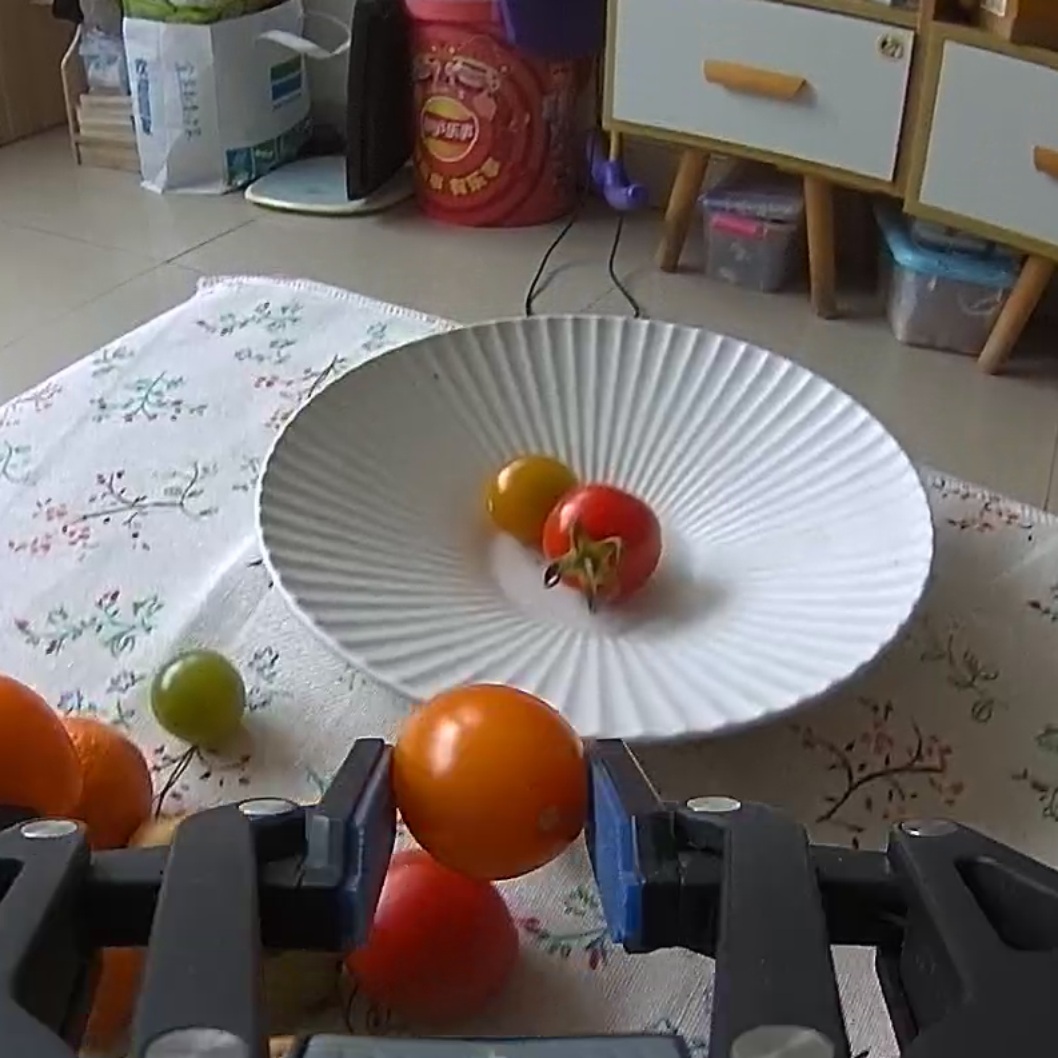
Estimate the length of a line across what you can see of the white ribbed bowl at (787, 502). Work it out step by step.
Real span ≈ 20.0 cm
Opposite edges: (271, 452), (921, 592)
Apparent span = √((921 - 271)² + (592 - 452)²) = 665 px
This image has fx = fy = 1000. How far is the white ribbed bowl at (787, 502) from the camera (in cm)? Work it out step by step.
Distance = focal length × real span / apparent span = 1000 × 20.0 / 665 = 30.1 cm
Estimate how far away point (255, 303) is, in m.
0.482
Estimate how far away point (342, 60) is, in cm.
151.1
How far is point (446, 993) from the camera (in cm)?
19.5
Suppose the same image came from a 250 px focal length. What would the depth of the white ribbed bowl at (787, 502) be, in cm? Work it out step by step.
Distance = focal length × real span / apparent span = 250 × 20.0 / 665 = 7.5 cm
